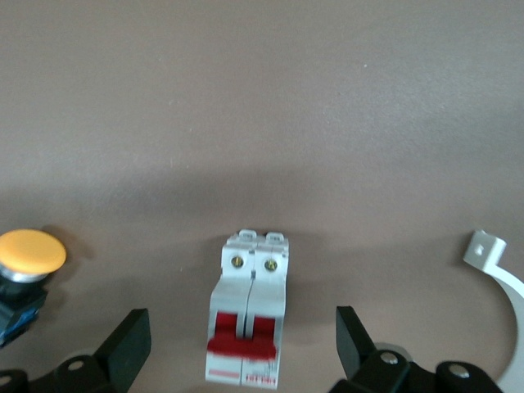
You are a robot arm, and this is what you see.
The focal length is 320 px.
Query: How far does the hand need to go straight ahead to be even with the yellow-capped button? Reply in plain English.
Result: 3.0 cm along the approach axis.
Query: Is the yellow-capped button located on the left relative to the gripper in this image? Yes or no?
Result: yes
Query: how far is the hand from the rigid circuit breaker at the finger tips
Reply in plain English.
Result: About 1.7 cm straight-line.
